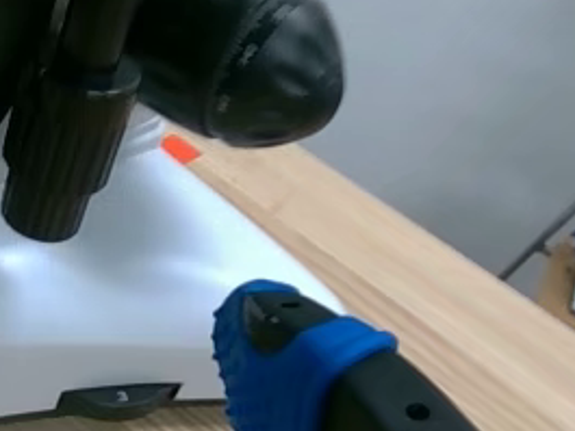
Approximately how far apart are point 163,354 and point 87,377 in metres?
0.026

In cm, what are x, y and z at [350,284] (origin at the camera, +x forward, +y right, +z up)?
(40.8, 2.9, -3.3)

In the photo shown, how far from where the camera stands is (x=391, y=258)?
44.2cm

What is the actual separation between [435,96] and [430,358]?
970mm

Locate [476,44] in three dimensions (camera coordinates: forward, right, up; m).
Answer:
(1.268, 0.259, 0.238)

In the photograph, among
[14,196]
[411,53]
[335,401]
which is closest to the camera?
[335,401]

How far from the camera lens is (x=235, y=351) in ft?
0.327

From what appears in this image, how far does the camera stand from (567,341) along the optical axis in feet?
1.454

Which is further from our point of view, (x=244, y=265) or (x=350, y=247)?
(x=350, y=247)

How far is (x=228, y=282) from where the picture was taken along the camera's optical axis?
0.290 meters

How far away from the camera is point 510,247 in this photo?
1.396m

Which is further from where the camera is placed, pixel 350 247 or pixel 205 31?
pixel 350 247

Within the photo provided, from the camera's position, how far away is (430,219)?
1.405 metres

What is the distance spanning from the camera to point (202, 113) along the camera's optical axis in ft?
0.786

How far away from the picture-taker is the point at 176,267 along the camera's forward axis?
0.918 feet

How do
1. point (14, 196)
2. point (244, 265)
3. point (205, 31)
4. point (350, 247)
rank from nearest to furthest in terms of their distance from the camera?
point (14, 196)
point (205, 31)
point (244, 265)
point (350, 247)

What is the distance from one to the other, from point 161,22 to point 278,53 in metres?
0.032

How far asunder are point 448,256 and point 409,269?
34 mm

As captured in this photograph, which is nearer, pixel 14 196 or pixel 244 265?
pixel 14 196

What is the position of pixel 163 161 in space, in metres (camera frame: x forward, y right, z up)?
(0.315, -0.046, 0.020)

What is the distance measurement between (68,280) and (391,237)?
24.0 cm

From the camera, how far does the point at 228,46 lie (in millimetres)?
230

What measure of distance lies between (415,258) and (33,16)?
27.1 cm
